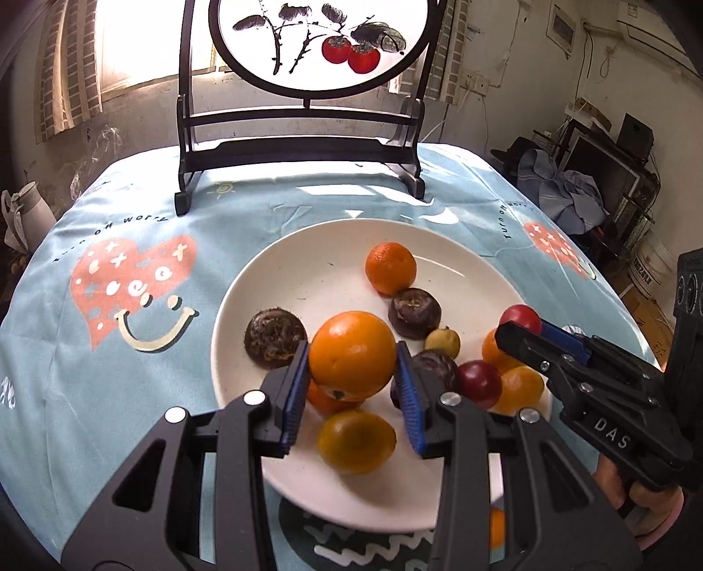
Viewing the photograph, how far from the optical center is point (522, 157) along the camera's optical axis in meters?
0.873

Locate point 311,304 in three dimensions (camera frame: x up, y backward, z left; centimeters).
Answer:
(-2.0, -21.5, 3.2)

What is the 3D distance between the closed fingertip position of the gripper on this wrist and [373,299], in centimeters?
10.2

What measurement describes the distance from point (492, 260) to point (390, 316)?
0.173 metres

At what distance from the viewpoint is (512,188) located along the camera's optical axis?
0.483 meters

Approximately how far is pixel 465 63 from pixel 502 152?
465 mm

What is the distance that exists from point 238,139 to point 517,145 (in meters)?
1.162

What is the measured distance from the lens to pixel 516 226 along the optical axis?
36.6 cm

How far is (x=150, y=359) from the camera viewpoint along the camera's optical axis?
0.507 feet

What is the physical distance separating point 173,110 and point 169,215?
2.445 feet

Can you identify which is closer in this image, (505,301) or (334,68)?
(505,301)

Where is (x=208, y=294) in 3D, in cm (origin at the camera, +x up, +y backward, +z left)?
(-1.3, -20.8, 12.2)

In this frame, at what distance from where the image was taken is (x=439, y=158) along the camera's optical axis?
52.7 centimetres

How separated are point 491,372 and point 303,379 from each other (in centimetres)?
12.5

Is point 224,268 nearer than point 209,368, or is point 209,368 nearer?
point 209,368

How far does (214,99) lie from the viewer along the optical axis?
0.695 metres

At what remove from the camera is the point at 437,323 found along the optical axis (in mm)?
197

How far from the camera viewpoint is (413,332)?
0.195m

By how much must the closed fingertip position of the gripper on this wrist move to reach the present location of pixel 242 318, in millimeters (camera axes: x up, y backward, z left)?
(7, -45, 75)

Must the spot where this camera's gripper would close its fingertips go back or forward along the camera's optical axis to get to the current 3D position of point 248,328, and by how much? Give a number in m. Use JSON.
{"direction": "forward", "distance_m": 0.035}

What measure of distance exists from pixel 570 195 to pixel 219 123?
1398mm

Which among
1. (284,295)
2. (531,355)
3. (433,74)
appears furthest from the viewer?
(433,74)

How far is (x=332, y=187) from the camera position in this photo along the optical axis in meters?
0.356

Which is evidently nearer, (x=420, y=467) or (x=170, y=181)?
(x=420, y=467)

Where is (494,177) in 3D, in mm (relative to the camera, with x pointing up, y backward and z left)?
(220, -501, -312)

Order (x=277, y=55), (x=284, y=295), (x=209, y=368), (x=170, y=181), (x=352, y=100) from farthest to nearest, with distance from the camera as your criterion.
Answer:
(x=352, y=100), (x=170, y=181), (x=277, y=55), (x=284, y=295), (x=209, y=368)

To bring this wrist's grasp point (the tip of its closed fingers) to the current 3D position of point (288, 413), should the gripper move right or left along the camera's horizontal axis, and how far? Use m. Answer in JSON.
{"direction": "left", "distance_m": 0.019}
